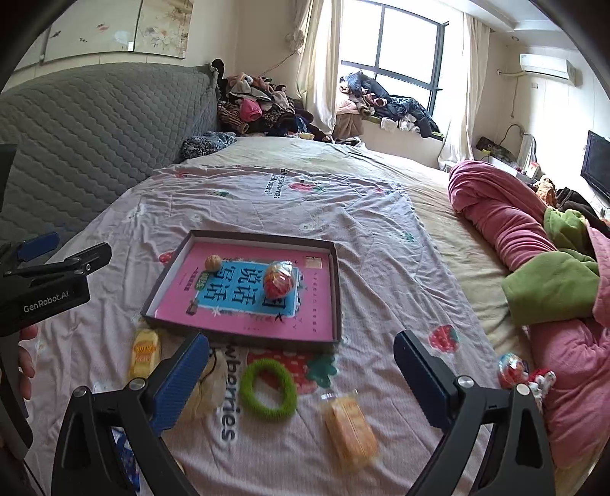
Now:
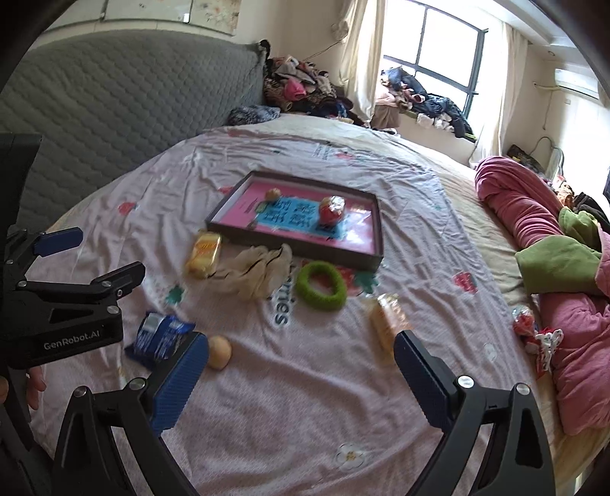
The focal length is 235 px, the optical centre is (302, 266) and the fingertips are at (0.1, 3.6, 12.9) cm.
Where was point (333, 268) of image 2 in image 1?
[281, 366]
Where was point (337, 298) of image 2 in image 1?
[284, 411]
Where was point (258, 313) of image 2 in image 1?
[204, 428]
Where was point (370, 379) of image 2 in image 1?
[327, 488]
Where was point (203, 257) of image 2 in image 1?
[141, 365]
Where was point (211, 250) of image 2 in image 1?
[148, 354]
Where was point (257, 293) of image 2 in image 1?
[196, 415]
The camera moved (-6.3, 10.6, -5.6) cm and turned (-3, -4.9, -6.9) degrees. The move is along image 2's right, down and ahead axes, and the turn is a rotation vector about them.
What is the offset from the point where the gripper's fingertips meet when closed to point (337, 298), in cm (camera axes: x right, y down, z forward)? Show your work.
Match in image 1: (284, 411)
Lens distortion: too large to triangulate
Depth: about 29.2 cm
Right of the camera = (x - centre x) * depth / focal length = (337 - 302) * 29.2 / 235 = 4.3 cm
Down from the camera = (y - centre y) * depth / focal length = (298 - 266) * 29.2 / 235 = 4.0 cm
From the fingertips = (right, down, depth) - fingertips = (4.3, 4.0, 29.2) - (0.1, 3.6, 12.9) = (4.2, 0.4, 16.3) cm
Is that point where the fingertips would close? no
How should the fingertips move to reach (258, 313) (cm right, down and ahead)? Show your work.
Match in image 1: (204, 428)
Lens distortion: too large to triangulate
Depth: about 28.5 cm
Right of the camera: about -5.5 cm
Down from the camera: about 5.8 cm
From the fingertips = (right, down, depth) - fingertips = (-5.5, 5.8, 28.5) - (0.1, 3.6, 12.9) = (-5.6, 2.2, 15.6) cm
Is that point where the fingertips would close? no
